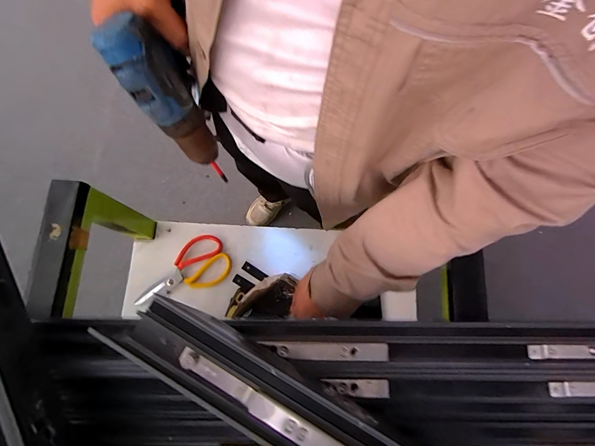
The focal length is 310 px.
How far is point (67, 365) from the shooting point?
32.1 centimetres

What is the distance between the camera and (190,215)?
1.29m

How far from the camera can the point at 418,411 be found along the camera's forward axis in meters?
0.33

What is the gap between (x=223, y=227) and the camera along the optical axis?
2.208ft

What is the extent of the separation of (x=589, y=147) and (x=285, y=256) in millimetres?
519

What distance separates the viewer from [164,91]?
0.975 feet

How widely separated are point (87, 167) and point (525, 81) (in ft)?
5.00

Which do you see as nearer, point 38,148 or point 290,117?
point 290,117

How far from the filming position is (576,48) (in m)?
0.15

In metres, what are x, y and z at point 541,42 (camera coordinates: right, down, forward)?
(0.127, -0.094, 0.163)

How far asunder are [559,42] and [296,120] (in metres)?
0.20

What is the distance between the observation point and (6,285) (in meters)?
0.32

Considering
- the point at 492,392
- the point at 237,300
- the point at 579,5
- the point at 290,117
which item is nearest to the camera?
the point at 579,5

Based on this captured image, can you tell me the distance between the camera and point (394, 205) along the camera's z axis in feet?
1.11

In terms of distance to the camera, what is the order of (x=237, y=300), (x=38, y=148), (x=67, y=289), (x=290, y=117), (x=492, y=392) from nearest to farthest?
(x=290, y=117), (x=492, y=392), (x=67, y=289), (x=237, y=300), (x=38, y=148)

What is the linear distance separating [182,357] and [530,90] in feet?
1.02

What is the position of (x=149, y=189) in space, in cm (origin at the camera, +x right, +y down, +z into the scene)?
(-62.4, -14.0, 132.3)

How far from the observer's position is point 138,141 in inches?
52.97

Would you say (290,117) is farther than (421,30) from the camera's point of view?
Yes

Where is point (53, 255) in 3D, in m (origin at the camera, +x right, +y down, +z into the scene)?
(-0.318, 0.043, 0.408)

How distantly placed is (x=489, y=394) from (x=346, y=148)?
0.31 metres

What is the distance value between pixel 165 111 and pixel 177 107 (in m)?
0.01
